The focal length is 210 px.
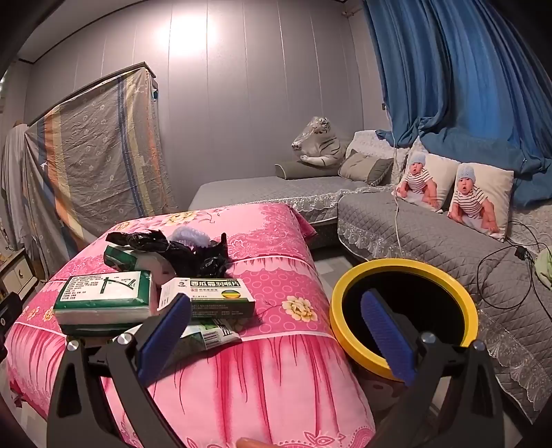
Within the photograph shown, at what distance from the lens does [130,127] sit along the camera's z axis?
1150mm

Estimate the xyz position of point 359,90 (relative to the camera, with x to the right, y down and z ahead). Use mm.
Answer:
(1033, -1787, 2020)

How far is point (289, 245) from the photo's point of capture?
17.87 inches

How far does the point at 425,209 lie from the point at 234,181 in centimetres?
159.1

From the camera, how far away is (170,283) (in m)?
0.24

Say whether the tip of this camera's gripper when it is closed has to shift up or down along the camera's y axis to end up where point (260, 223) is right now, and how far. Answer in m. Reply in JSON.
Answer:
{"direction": "up", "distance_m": 0.067}

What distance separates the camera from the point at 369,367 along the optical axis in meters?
0.20

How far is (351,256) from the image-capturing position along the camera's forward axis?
4.657ft

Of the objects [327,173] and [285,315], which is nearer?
[285,315]

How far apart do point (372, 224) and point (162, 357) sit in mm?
1066

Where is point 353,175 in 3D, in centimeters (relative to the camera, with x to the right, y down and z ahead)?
(67.4, -51.6, 170.2)

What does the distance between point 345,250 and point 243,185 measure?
0.96 metres

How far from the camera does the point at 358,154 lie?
1805 mm

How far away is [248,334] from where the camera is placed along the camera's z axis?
0.751 feet

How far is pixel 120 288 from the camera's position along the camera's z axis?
0.20 meters

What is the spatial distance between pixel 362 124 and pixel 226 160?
5.486 ft

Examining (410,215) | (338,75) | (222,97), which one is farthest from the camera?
(338,75)

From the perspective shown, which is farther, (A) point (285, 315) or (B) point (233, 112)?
(B) point (233, 112)

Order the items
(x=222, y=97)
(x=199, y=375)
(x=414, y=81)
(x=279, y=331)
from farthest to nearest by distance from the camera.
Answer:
(x=222, y=97) > (x=414, y=81) > (x=279, y=331) > (x=199, y=375)

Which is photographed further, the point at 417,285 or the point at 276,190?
the point at 276,190

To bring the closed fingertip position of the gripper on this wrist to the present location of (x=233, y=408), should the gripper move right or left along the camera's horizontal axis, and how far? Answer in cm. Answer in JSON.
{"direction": "left", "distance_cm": 4.0}

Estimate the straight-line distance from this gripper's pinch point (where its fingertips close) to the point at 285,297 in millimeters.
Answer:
171

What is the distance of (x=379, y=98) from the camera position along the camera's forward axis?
1.78 metres

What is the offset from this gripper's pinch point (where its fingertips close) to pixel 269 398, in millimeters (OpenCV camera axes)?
(-7, 115, 24)

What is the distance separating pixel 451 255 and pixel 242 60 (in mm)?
2313

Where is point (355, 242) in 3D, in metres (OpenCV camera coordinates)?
(0.446, 0.043, 1.136)

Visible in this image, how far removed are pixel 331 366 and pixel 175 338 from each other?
0.18 meters
